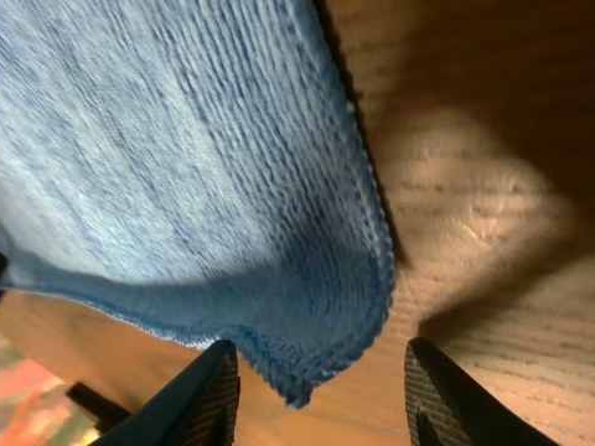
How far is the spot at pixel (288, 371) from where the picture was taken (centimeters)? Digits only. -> 10.4
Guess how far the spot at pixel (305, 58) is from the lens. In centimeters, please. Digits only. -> 6.5
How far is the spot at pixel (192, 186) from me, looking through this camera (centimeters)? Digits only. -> 10.4
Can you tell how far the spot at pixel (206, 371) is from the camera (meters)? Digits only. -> 0.076
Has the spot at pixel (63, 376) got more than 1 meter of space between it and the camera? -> No
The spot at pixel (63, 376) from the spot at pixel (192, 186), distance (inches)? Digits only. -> 26.2
